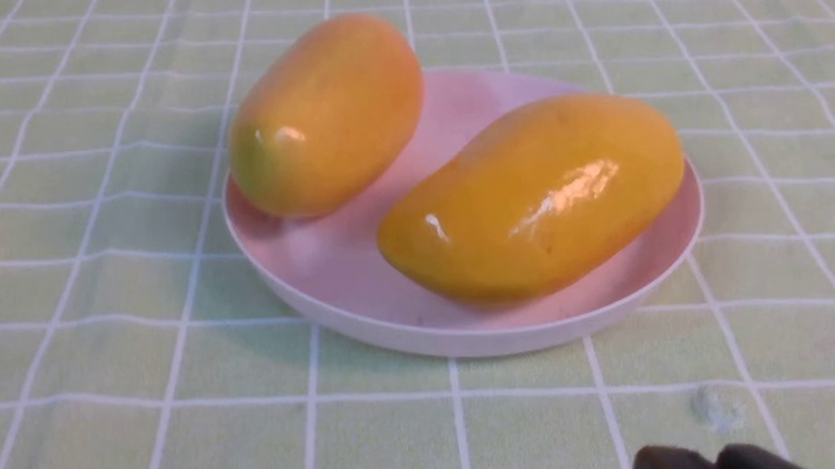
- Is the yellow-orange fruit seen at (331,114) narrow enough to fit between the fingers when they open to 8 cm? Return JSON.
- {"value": true}
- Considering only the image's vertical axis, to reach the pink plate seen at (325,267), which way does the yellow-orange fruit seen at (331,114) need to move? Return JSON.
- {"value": "down"}
